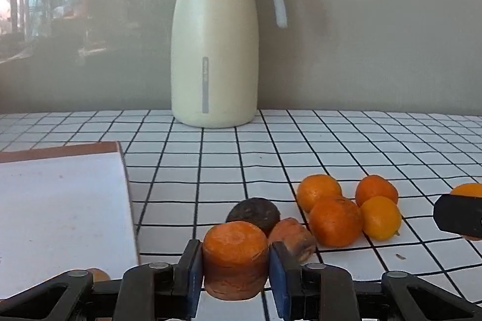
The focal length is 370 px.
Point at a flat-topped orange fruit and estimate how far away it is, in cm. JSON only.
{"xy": [235, 260], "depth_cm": 13.5}
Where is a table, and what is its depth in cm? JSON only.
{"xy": [460, 156], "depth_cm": 45.8}
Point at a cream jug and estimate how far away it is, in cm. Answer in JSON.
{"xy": [215, 57], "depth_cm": 49.4}
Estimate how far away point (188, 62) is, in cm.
50.0
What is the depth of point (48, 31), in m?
0.589
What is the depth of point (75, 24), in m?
0.589
